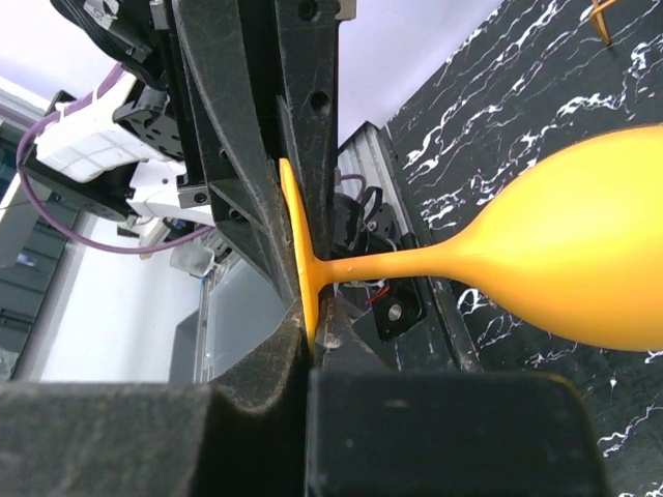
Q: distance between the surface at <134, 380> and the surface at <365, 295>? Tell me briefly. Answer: approx 80.4 inches
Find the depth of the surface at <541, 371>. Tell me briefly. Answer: It's 14.8 inches away.
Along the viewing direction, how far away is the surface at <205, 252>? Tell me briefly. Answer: 41.1 inches, roughly.
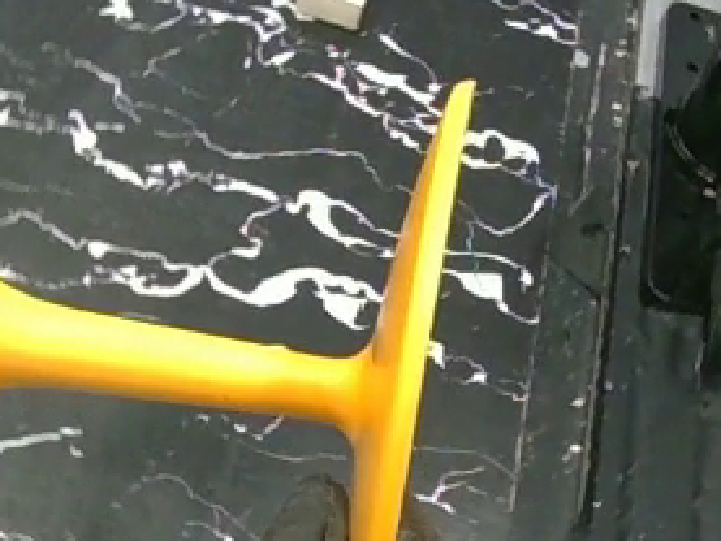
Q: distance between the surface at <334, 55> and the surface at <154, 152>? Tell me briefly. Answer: approx 4.1 inches
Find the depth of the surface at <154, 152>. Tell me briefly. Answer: It's 18.7 inches away.
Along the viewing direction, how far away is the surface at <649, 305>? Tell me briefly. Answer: 19.0 inches, roughly.
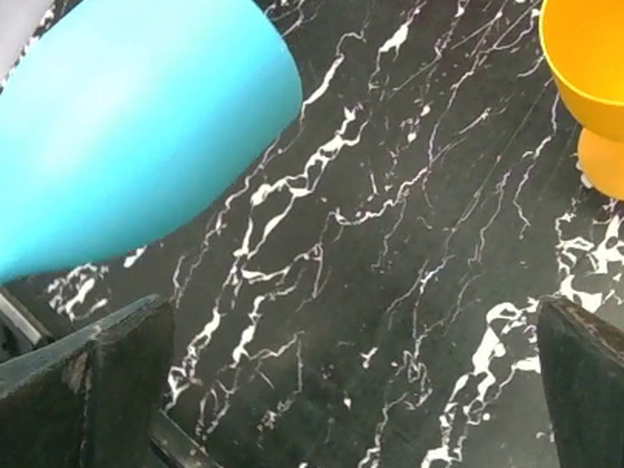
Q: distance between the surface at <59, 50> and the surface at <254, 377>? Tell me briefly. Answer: approx 13.2 inches
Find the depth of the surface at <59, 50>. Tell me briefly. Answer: It's 8.5 inches away.
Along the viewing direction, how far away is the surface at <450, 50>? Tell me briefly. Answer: 19.5 inches, roughly.
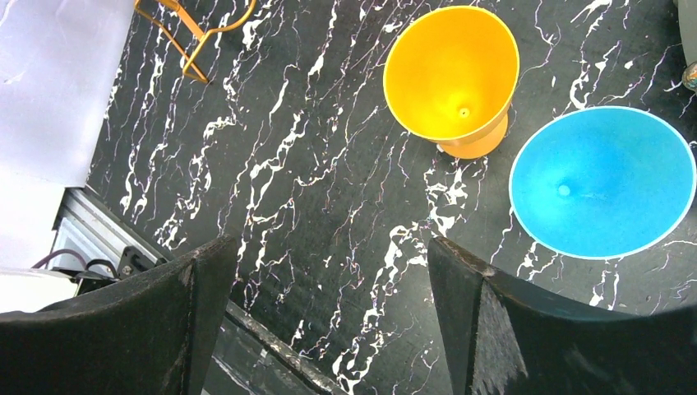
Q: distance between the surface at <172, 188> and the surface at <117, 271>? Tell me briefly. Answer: approx 7.5 inches
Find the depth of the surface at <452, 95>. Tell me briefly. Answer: It's 12.4 inches away.
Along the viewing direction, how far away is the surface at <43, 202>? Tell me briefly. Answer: 25.4 inches, roughly.
